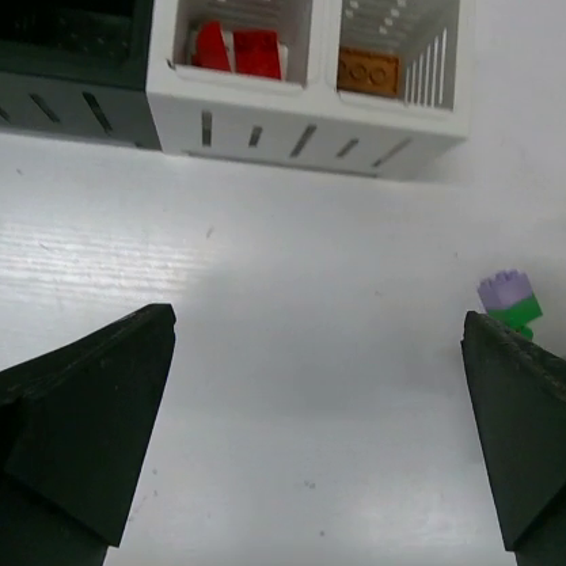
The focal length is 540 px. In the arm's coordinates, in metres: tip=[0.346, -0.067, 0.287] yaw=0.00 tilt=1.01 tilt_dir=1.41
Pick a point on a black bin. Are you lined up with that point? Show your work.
Black bin: pixel (25, 25)
Spot straight below the gripper: (240, 316)
Error right in the image ≈ -0.145 m
Error up in the image ≈ 0.181 m
Image right, in the arm's axes = (cos(yaw), sin(yaw)) = (cos(0.00), sin(0.00)) = (1.000, 0.000)
Image up, in the arm's axes = (-sin(yaw), cos(yaw)) = (0.000, 1.000)
Move = error right · image right + error up · image up = -0.145 · (1.000, 0.000) + 0.181 · (0.000, 1.000) = (-0.145, 0.181) m
Goal = tip + move = (0.346, -0.067) + (-0.145, 0.181) = (0.201, 0.114) m
Distance to move = √((-0.145)² + 0.181²) = 0.232 m
Lined up (within 0.02 m)? 0.232 ≥ 0.02, so no
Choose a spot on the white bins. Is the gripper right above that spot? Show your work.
White bins: pixel (310, 133)
Spot straight below the gripper: (240, 316)
Error right in the image ≈ 0.032 m
Error up in the image ≈ 0.114 m
Image right, in the arm's axes = (cos(yaw), sin(yaw)) = (cos(0.00), sin(0.00)) = (1.000, 0.000)
Image up, in the arm's axes = (-sin(yaw), cos(yaw)) = (0.000, 1.000)
Move = error right · image right + error up · image up = 0.032 · (1.000, 0.000) + 0.114 · (0.000, 1.000) = (0.032, 0.114) m
Goal = tip + move = (0.346, -0.067) + (0.032, 0.114) = (0.378, 0.047) m
Distance to move = √(0.032² + 0.114²) = 0.118 m
Lined up (within 0.02 m)? 0.118 ≥ 0.02, so no
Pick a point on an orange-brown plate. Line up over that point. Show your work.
Orange-brown plate: pixel (368, 72)
Spot straight below the gripper: (240, 316)
Error right in the image ≈ 0.090 m
Error up in the image ≈ 0.190 m
Image right, in the arm's axes = (cos(yaw), sin(yaw)) = (cos(0.00), sin(0.00)) = (1.000, 0.000)
Image up, in the arm's axes = (-sin(yaw), cos(yaw)) = (0.000, 1.000)
Move = error right · image right + error up · image up = 0.090 · (1.000, 0.000) + 0.190 · (0.000, 1.000) = (0.090, 0.190) m
Goal = tip + move = (0.346, -0.067) + (0.090, 0.190) = (0.436, 0.123) m
Distance to move = √(0.090² + 0.190²) = 0.210 m
Lined up before the move (within 0.02 m)? 0.210 ≥ 0.02, so no
